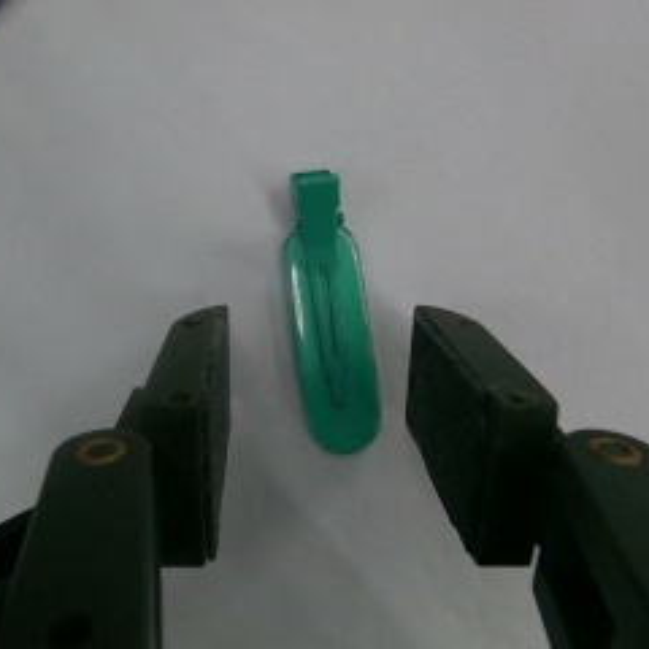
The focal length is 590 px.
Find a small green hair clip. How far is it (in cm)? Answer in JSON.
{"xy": [325, 325], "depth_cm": 11.1}
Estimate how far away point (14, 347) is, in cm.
11.6
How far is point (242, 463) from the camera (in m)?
0.12
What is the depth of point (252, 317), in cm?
11.6
